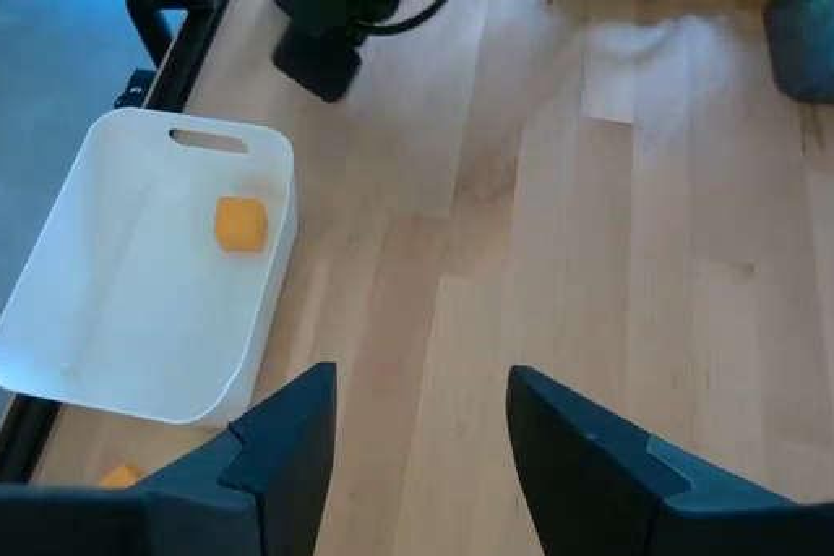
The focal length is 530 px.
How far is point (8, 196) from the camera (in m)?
1.460
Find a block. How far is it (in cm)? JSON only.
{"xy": [239, 211], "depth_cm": 39.0}
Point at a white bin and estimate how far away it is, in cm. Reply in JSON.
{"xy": [132, 331], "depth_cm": 38.7}
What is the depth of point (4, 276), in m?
1.367
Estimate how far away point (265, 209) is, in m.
0.403
